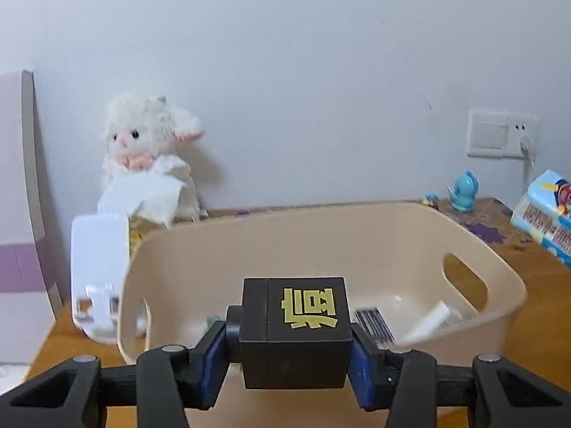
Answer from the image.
> The white plush lamb at (147, 150) gets reached by a sideways scan starting at the image centre if the scan goes which way, left or right?
Left
> Suppose I mirror this picture across its vertical axis. Would the white tissue holder at (94, 270) then appear on the right or left?
Right
> Nudging the white plush lamb at (147, 150) so it sits nearer the image's vertical centre line means moving it which way, right or left?
Right
